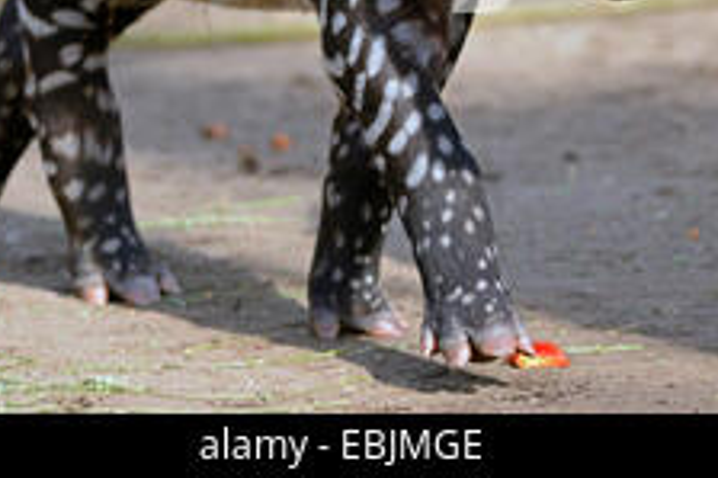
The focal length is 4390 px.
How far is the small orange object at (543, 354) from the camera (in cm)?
934.0
